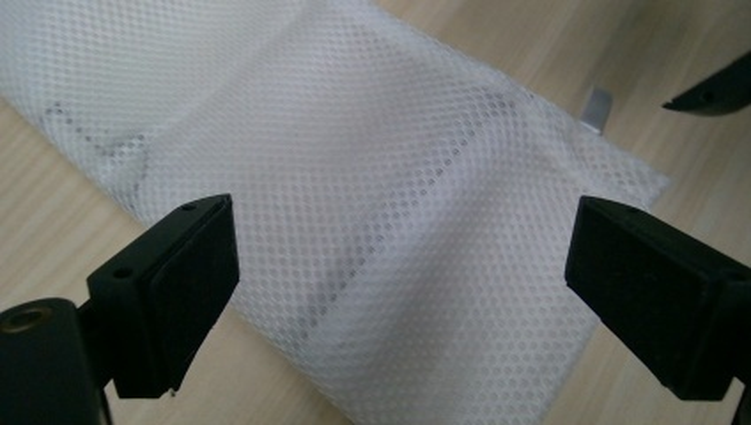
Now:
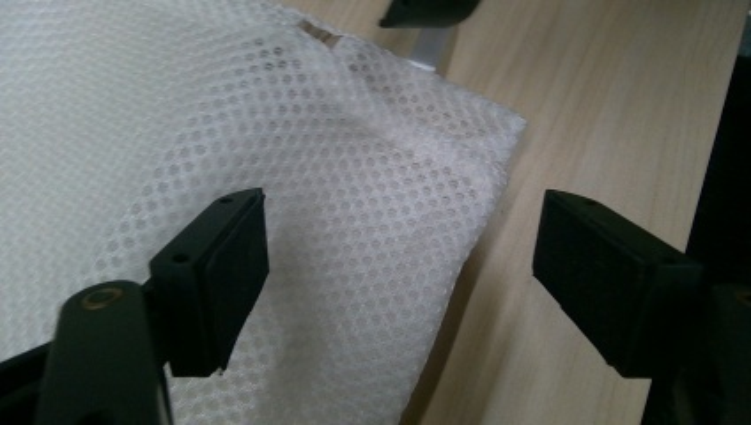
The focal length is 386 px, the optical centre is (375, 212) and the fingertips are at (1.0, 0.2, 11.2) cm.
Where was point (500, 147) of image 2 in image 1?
[645, 196]
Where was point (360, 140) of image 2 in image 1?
[552, 173]
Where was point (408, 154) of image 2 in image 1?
[583, 189]
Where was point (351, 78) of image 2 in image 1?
[554, 129]
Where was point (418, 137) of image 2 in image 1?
[590, 178]
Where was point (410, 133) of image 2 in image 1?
[585, 174]
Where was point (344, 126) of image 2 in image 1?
[544, 162]
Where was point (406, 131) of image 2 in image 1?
[583, 173]
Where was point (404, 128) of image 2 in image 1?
[582, 170]
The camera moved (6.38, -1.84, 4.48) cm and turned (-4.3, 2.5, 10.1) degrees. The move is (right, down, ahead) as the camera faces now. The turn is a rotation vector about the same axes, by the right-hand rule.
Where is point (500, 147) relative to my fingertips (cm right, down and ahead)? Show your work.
Match in image 1: (645, 196)
Lens distortion: small
Corrected for the turn = (645, 196) rotated by (4.3, -2.5, -10.1) degrees = (614, 123)
Parallax in x = 614 - 500 = 114 px
Pixels from centre = 614 - 375 = 239 px
Depth = (focal length × move right - pixels from centre × move ahead) / parallax = (386 × 6.38 - 239 × 4.48) / 114 = (2462.68 - 1070.72) / 114 = 1391.96 / 114 = 12.2 cm
Right of the camera = (x - centre x) × depth / focal length = (500 - 375) × 12.2 / 386 = 4.0 cm
Down from the camera = (y - centre y) × depth / focal length = (147 - 212) × 12.2 / 386 = -2.1 cm
From the fingertips = (right, down, depth) - fingertips = (4.0, -2.1, 12.2) - (1.0, 0.2, 11.2) = (3.0, -2.3, 1.0) cm
Is that point where the fingertips would close? no
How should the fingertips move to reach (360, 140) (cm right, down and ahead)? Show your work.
Match in image 1: (552, 173)
Lens distortion: small
Corrected for the turn = (552, 173) rotated by (4.3, -2.5, -10.1) degrees = (522, 116)
Parallax in x = 522 - 360 = 162 px
Pixels from centre = 522 - 375 = 147 px
Depth = (focal length × move right - pixels from centre × move ahead) / parallax = (386 × 6.38 - 147 × 4.48) / 162 = (2462.68 - 658.56) / 162 = 1804.12 / 162 = 11.1 cm
Right of the camera = (x - centre x) × depth / focal length = (360 - 375) × 11.1 / 386 = -0.4 cm
Down from the camera = (y - centre y) × depth / focal length = (140 - 212) × 11.1 / 386 = -2.1 cm
From the fingertips = (right, down, depth) - fingertips = (-0.4, -2.1, 11.1) - (1.0, 0.2, 11.2) = (-1.4, -2.3, -0.1) cm
Is that point where the fingertips would close? no
